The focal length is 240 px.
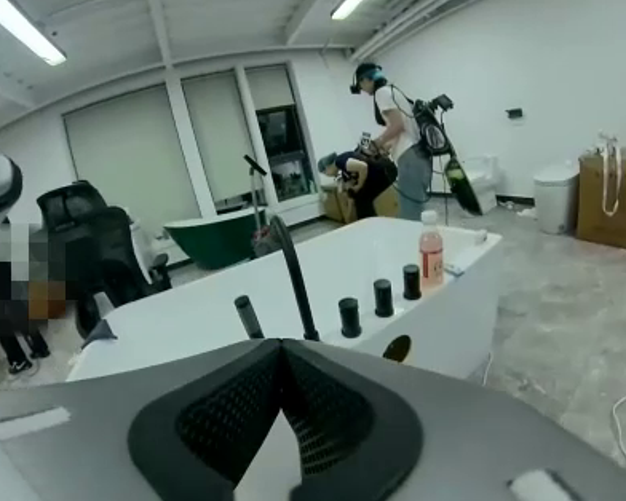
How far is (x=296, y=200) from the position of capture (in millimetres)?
3528

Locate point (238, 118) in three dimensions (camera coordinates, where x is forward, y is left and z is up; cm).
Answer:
(293.5, 102.0, 183.6)

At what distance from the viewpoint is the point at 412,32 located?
93.61 inches

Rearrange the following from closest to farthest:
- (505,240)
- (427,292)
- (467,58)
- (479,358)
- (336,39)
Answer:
(427,292), (479,358), (505,240), (467,58), (336,39)

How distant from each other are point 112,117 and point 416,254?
3664mm

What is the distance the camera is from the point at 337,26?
8.422 feet

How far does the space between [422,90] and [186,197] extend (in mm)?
3593

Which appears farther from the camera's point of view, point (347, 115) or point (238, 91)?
point (347, 115)

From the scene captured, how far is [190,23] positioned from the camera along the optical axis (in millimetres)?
1698

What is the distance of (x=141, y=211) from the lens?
8.807 ft

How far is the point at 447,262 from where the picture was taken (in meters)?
0.684

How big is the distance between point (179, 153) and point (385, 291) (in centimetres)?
318.1

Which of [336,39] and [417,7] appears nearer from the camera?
[417,7]

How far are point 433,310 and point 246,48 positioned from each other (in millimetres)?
3474

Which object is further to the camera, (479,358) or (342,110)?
(342,110)

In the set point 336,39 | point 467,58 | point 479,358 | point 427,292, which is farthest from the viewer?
point 336,39

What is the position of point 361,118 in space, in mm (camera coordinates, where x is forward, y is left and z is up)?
(3466, -820, 2068)

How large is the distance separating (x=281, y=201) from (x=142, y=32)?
2.831m

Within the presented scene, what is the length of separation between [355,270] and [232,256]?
1.884m

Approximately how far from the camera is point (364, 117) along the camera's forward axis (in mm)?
3476

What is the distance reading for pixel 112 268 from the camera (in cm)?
88.3

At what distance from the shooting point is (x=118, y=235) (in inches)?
33.66

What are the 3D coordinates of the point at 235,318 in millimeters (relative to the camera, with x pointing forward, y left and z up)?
(899, 295, -269)
